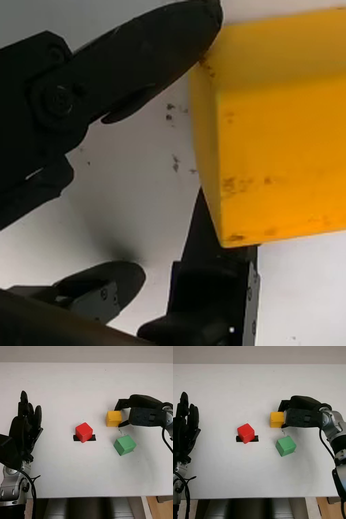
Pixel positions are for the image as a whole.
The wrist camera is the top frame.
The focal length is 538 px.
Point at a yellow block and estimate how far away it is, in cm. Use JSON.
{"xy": [309, 119], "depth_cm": 12.1}
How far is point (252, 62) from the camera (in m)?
0.127
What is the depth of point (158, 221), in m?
0.226
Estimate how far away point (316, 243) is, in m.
0.239
